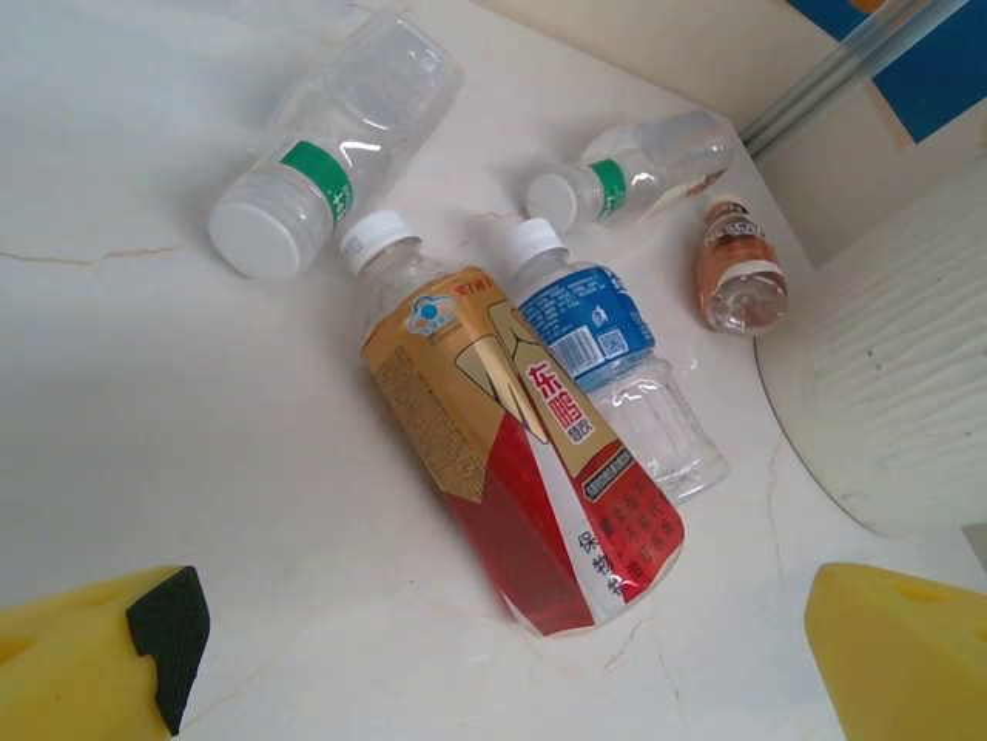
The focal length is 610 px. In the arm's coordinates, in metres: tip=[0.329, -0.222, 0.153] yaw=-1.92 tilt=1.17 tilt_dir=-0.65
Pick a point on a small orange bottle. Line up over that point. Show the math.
Small orange bottle: at (737, 278)
Spot straight below the gripper: (253, 699)
Error right in the image: about 0.253 m
Error up in the image: about 0.266 m
Image right, in the arm's axes = (cos(yaw), sin(yaw)) = (cos(-1.92), sin(-1.92)) = (-0.342, -0.940)
Image up, in the arm's axes = (-sin(yaw), cos(yaw)) = (0.940, -0.342)
Move = error right * image right + error up * image up = 0.253 * (-0.342, -0.940) + 0.266 * (0.940, -0.342) = (0.164, -0.329) m
New position = tip + move = (0.329, -0.222) + (0.164, -0.329) = (0.493, -0.551) m
Distance to move = sqrt(0.164^2 + (-0.329)^2) = 0.368 m
Already lined up (within 0.02 m)? 0.368 >= 0.02, so no
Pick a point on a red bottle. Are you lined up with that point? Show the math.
Red bottle: at (517, 463)
Spot straight below the gripper: (253, 699)
Error right in the image: about 0.060 m
Error up in the image: about 0.072 m
Image right, in the arm's axes = (cos(yaw), sin(yaw)) = (cos(-1.92), sin(-1.92)) = (-0.342, -0.940)
Image up, in the arm's axes = (-sin(yaw), cos(yaw)) = (0.940, -0.342)
Move = error right * image right + error up * image up = 0.060 * (-0.342, -0.940) + 0.072 * (0.940, -0.342) = (0.047, -0.081) m
New position = tip + move = (0.329, -0.222) + (0.047, -0.081) = (0.376, -0.303) m
Distance to move = sqrt(0.047^2 + (-0.081)^2) = 0.094 m
Lined up (within 0.02 m)? 0.094 >= 0.02, so no
